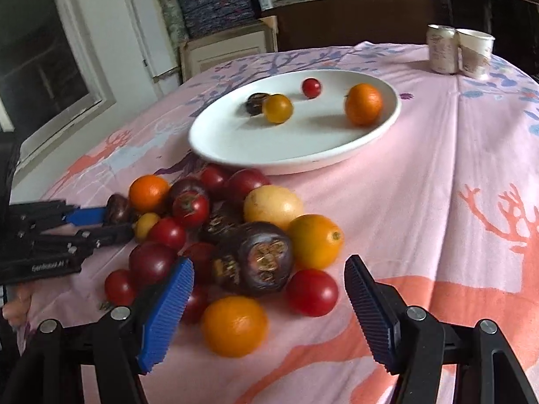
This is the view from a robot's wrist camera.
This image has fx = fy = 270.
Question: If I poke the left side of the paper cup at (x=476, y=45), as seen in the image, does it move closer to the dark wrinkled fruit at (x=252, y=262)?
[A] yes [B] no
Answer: [B] no

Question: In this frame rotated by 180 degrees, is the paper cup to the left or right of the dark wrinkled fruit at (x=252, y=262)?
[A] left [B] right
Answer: [A] left

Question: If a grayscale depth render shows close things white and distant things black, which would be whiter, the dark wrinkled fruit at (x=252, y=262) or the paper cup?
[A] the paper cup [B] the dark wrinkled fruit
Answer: [B] the dark wrinkled fruit

